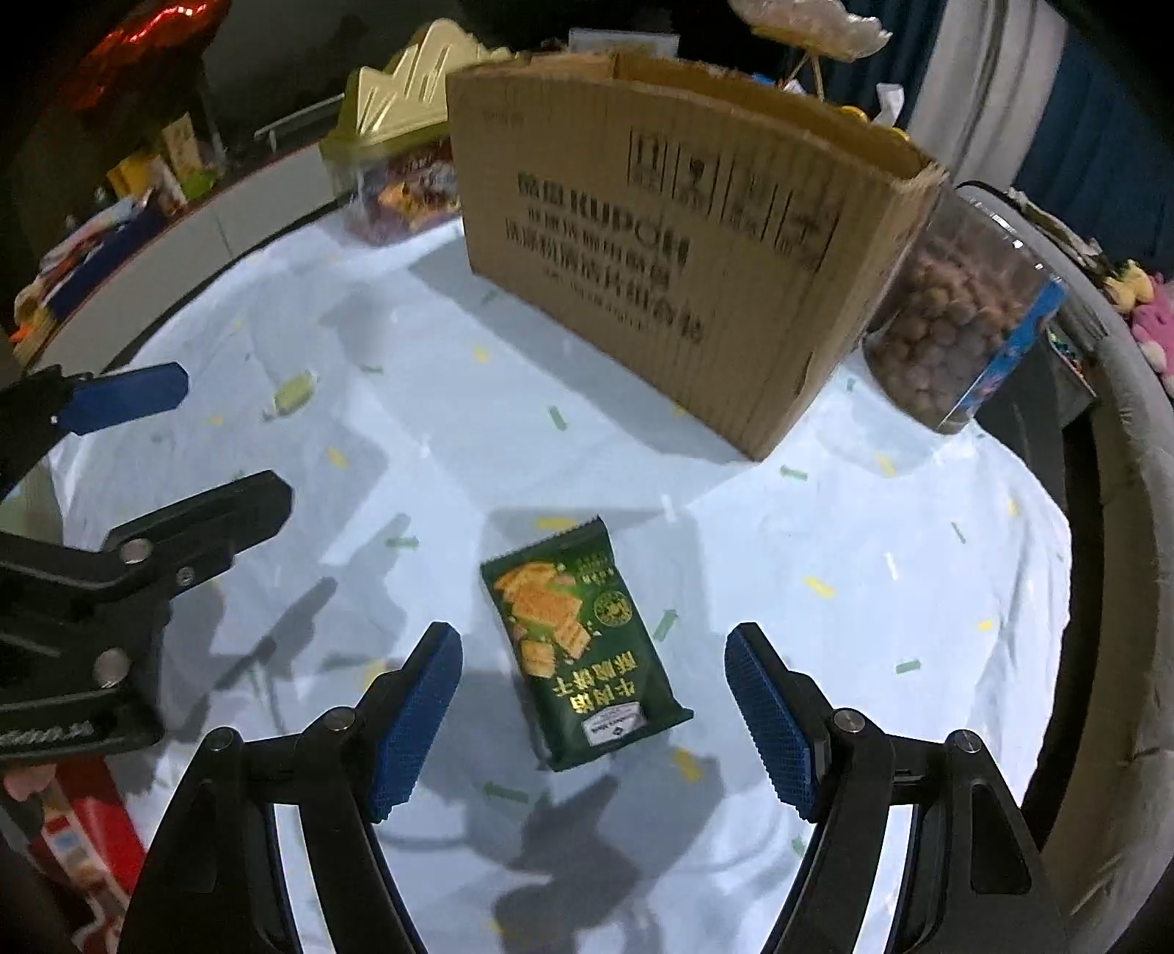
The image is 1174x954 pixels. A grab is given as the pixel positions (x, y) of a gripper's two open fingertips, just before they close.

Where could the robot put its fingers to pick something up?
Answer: [[282, 383], [311, 410]]

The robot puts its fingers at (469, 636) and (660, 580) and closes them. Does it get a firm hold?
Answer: Yes

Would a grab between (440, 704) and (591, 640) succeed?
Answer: No

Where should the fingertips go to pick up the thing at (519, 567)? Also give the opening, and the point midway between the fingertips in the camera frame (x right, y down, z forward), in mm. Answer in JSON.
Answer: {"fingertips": [[492, 676], [666, 609]], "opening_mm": 71, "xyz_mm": [-5, 52, 163]}

